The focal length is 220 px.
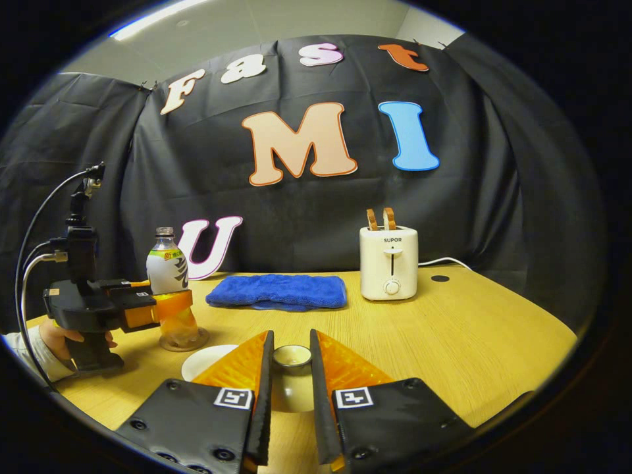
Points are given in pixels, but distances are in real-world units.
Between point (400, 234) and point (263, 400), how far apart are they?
0.42 metres

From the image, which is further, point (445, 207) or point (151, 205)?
point (151, 205)

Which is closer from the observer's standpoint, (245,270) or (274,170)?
(274,170)

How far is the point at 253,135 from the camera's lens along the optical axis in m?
0.70

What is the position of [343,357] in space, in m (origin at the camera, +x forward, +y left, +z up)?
(0.101, -0.018, -0.077)

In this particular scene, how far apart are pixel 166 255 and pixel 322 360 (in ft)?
0.82

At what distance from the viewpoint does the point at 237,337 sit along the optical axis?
31.3cm

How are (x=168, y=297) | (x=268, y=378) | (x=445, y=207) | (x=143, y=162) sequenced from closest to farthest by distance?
1. (x=268, y=378)
2. (x=168, y=297)
3. (x=445, y=207)
4. (x=143, y=162)

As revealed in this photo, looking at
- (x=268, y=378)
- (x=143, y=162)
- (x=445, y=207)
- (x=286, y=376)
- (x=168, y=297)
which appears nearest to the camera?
(x=268, y=378)

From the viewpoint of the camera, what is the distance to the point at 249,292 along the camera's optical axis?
46.5 cm

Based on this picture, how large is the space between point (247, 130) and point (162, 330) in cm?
81.0

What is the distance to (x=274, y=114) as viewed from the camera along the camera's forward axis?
0.68 metres

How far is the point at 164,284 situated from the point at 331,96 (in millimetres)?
865

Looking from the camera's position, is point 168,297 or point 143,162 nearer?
point 168,297

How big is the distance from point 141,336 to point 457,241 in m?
0.93

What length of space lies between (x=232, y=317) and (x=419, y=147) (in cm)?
80.3

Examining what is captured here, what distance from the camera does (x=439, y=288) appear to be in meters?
0.47

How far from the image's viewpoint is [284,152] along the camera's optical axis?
69.8 cm

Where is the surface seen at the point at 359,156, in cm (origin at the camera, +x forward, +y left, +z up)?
(66.5, -15.4, 31.3)

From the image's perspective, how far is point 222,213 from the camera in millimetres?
780

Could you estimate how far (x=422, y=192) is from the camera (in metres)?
0.63

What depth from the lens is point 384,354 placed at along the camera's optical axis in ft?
0.81

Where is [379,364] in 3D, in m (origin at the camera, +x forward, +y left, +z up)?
(0.225, -0.092, -0.192)
